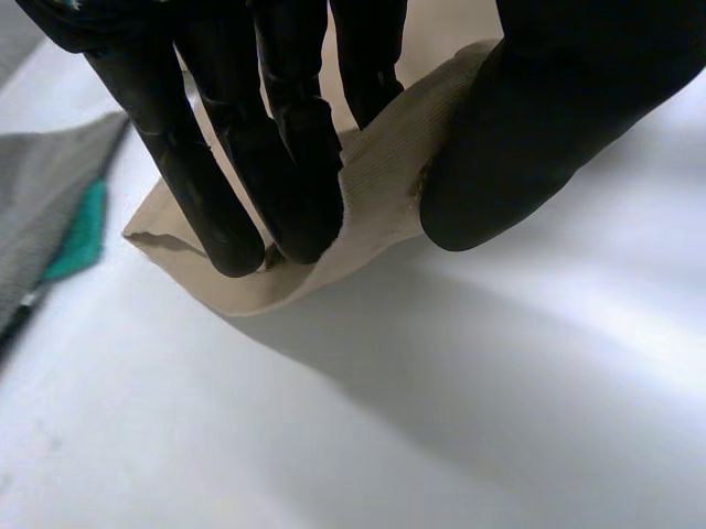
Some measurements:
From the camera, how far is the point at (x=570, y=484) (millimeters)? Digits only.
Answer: 153
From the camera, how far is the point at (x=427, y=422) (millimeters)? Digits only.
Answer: 177
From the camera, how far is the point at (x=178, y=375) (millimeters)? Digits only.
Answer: 233
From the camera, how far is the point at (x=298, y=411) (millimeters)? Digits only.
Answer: 199
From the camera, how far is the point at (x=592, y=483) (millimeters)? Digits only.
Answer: 151
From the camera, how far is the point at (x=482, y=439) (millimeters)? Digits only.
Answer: 168
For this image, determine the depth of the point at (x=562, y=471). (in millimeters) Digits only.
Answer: 155
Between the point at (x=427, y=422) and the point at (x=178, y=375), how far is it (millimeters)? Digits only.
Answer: 137
